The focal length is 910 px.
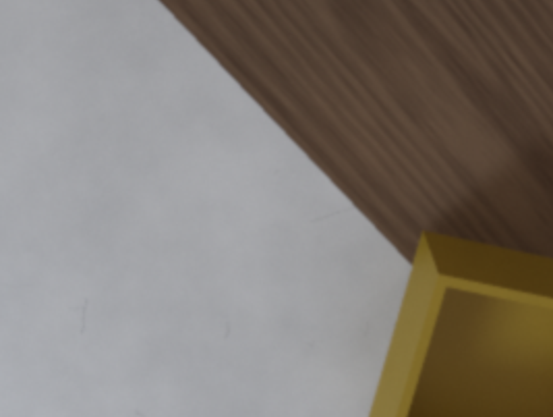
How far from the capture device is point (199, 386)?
408mm

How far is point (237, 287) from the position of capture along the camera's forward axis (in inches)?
15.37

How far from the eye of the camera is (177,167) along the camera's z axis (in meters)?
0.372

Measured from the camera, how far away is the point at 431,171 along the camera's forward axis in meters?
0.370

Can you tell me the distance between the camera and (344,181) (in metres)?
0.372

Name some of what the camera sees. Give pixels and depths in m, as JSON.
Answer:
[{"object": "tray", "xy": [516, 382], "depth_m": 0.401}]

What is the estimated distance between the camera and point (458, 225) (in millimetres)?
378

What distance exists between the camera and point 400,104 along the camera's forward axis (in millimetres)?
360
